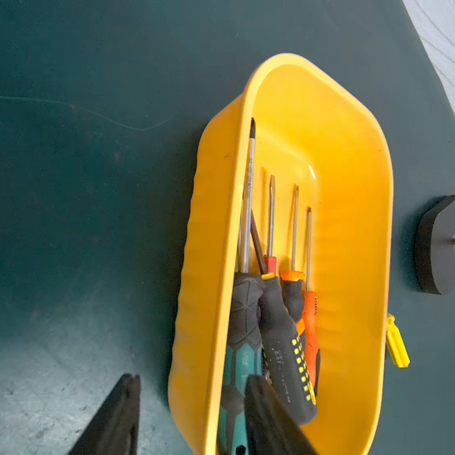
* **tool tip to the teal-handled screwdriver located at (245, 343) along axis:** 5.4 cm
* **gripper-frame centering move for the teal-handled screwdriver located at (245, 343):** Right: 2.9 cm and down: 3.5 cm
